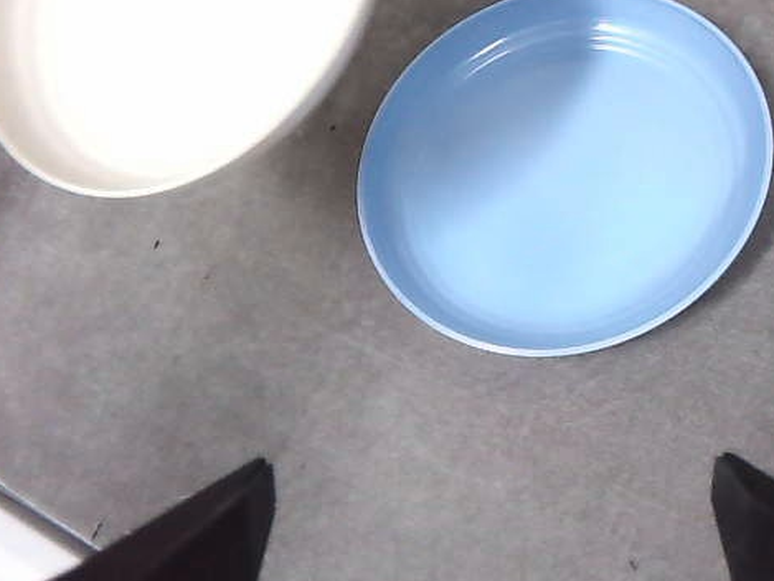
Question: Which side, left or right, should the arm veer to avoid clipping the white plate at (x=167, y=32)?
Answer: right

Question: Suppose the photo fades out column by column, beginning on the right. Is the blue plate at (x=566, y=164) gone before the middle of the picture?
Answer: yes

